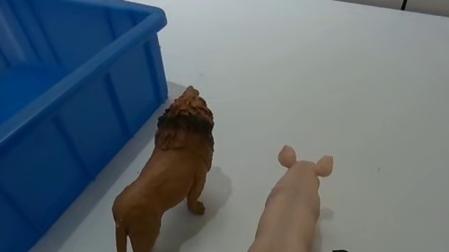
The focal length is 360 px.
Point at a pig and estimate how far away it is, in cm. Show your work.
Position in the image: (286, 230)
Opposite edges: (256, 232), (312, 245)
Span in the image = √((312 - 256)² + (245 - 232)²) = 57 px
Real span ≈ 2.8 cm
Depth = focal length · real span / span in the image = 360 · 2.8 / 57 = 17.7 cm
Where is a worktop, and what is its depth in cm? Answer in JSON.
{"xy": [429, 121], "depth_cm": 29.5}
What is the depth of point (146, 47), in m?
0.254
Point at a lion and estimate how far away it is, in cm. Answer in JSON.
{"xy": [168, 185], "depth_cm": 18.2}
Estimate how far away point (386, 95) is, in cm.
32.0
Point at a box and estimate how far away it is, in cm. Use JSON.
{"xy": [71, 94], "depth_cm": 19.7}
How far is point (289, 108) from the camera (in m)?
0.305
